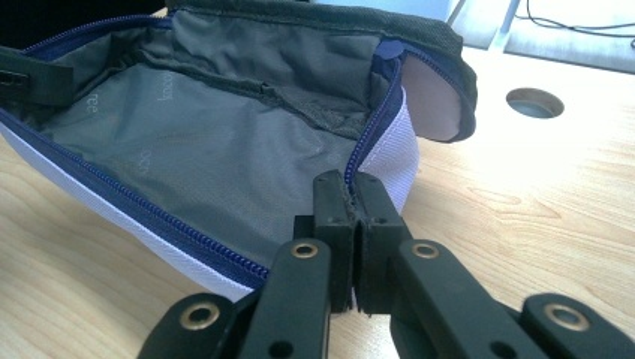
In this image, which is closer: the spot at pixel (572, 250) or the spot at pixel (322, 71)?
the spot at pixel (322, 71)
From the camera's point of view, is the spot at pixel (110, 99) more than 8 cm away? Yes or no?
yes
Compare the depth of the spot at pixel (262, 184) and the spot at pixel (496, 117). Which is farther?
the spot at pixel (496, 117)
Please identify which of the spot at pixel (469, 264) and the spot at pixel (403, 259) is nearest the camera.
the spot at pixel (403, 259)
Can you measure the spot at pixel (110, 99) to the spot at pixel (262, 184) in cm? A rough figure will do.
12 cm
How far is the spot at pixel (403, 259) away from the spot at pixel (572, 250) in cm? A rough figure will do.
20 cm
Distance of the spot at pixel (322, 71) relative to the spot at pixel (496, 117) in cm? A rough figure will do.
20 cm
